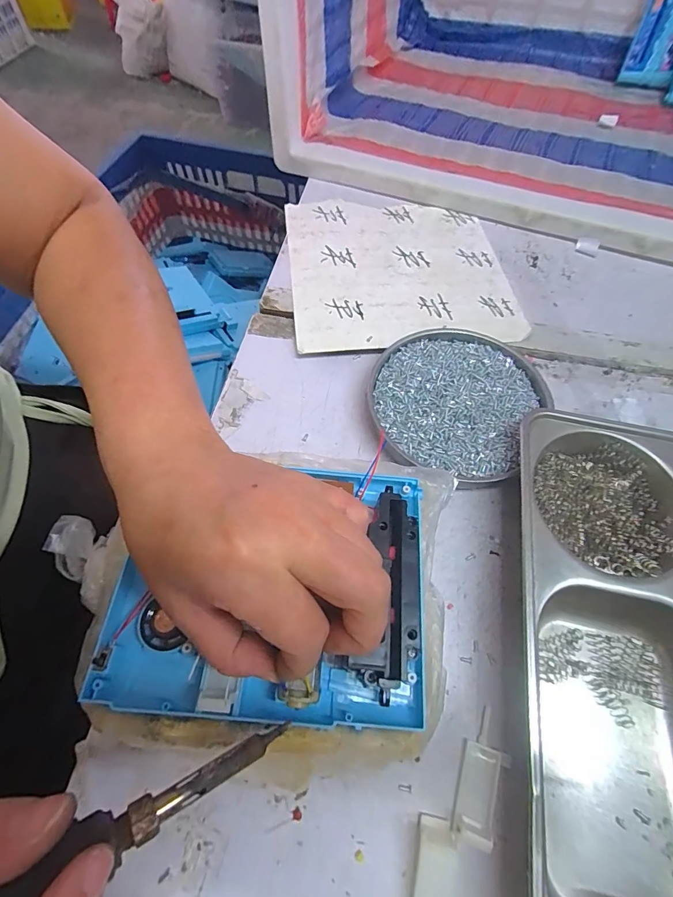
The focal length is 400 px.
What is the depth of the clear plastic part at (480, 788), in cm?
21.0
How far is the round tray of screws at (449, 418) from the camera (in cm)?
32.0
